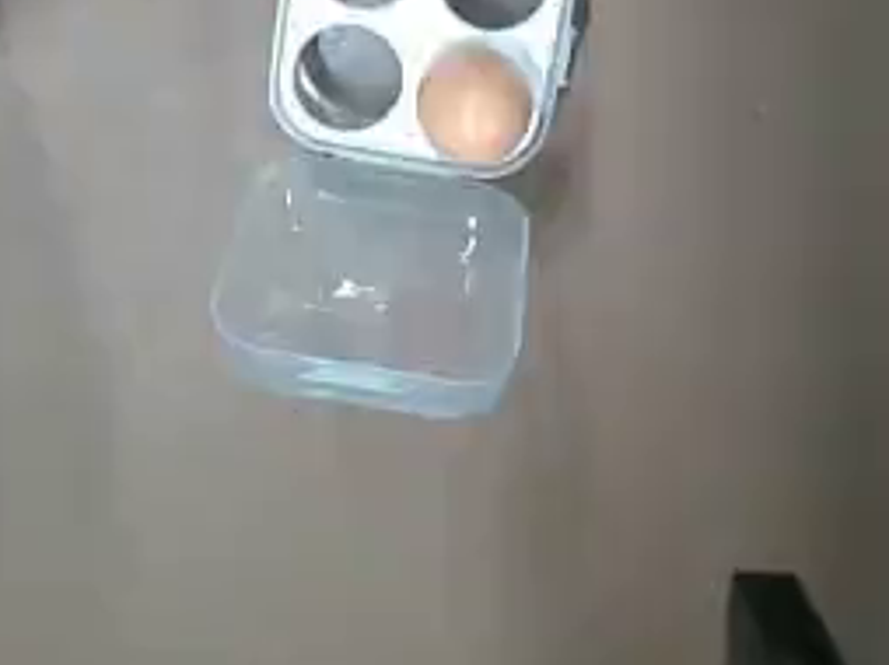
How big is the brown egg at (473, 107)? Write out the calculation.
Actual span ≈ 4.1 cm
Edges: (433, 67), (514, 149)
Span in the image = √((514 − 433)² + (149 − 67)²) = 115 px
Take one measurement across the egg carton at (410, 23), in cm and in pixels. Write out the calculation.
Actual span ≈ 10.9 cm
Edges: (277, 5), (572, 47)
Span in the image = √((572 − 277)² + (47 − 5)²) = 298 px
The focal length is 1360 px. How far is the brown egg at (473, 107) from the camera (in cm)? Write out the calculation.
Depth = focal length × actual span ÷ span in the image = 1360 × 4.1 ÷ 115 = 48.5 cm
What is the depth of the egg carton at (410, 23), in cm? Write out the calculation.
Depth = focal length × actual span ÷ span in the image = 1360 × 10.9 ÷ 298 = 49.7 cm
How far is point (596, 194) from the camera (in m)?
0.543
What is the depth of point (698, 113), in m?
0.531
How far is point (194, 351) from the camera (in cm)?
57.4
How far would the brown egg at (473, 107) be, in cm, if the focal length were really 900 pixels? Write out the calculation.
Depth = focal length × actual span ÷ span in the image = 900 × 4.1 ÷ 115 = 32.1 cm
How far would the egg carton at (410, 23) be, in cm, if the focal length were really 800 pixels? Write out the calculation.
Depth = focal length × actual span ÷ span in the image = 800 × 10.9 ÷ 298 = 29.3 cm
